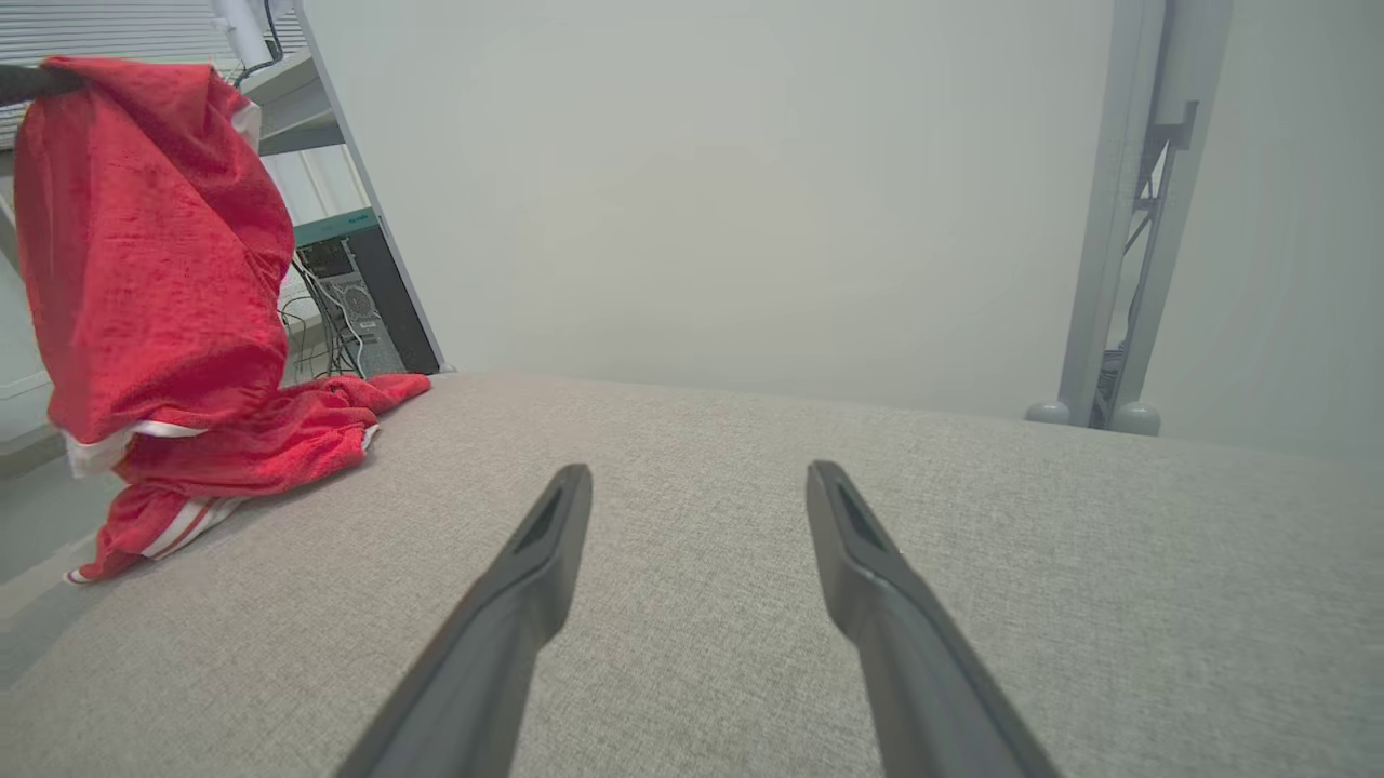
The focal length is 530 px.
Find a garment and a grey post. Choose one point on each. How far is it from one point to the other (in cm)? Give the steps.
Garment: pixel (151, 271), depth ≈ 28.3 cm
Grey post: pixel (1123, 216), depth ≈ 43.4 cm
Gap across the image ≈ 66.7 cm
Depth gap = 43.4 - 28.3 = 15.1 cm
Straight-line distance = sqrt(gap across the image^2 + depth gap^2) = sqrt(66.7^2 + 15.1^2) = 68.4 cm
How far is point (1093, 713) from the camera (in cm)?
13.6
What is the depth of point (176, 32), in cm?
137.0
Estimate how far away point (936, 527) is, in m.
0.212
